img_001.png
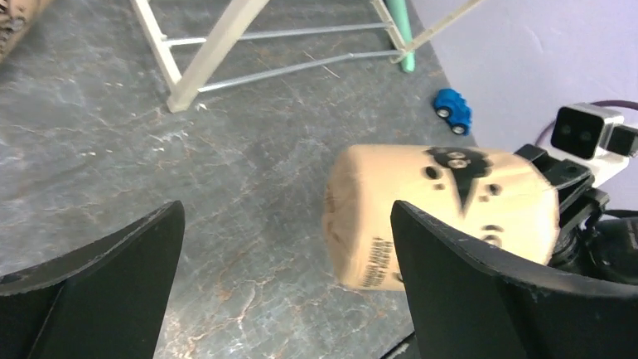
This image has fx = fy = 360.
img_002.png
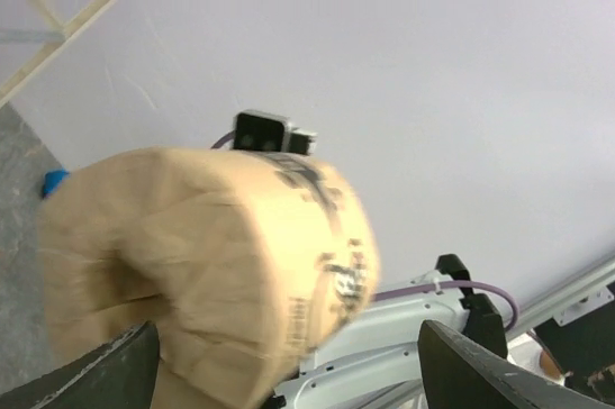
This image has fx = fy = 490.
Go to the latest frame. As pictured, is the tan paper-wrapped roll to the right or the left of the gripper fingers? Left
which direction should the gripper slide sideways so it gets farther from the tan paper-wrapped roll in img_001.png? Left
